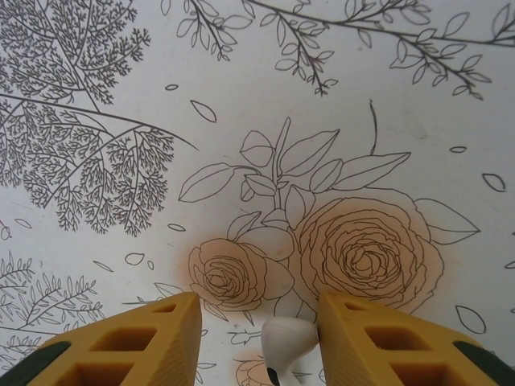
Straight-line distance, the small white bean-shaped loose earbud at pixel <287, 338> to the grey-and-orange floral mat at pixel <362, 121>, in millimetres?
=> 64 millimetres
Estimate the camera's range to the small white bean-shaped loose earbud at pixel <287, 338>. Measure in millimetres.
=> 92 millimetres
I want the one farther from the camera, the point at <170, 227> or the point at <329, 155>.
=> the point at <170, 227>
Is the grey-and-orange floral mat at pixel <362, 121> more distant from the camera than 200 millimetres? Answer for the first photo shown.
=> no
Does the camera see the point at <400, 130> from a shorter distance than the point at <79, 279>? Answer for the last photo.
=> yes
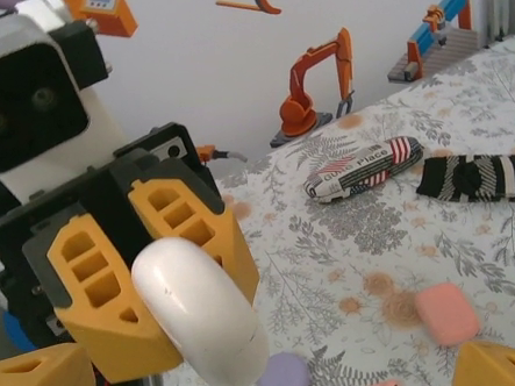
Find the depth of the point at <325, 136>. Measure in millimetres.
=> 728 millimetres
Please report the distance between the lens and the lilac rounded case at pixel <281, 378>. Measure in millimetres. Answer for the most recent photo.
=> 415 millimetres
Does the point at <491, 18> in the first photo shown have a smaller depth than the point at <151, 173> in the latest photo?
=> yes
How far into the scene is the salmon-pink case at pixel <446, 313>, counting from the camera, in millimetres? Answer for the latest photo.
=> 406 millimetres
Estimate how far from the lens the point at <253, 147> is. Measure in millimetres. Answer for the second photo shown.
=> 822 millimetres
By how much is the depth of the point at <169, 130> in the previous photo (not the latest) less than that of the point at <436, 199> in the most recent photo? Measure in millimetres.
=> 452 millimetres
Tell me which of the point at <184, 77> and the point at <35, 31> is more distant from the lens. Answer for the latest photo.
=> the point at <184, 77>
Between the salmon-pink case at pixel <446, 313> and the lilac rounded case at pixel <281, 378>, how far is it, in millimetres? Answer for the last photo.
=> 161 millimetres
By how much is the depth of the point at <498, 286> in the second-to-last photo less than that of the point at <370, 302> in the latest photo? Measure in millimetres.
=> 390 millimetres
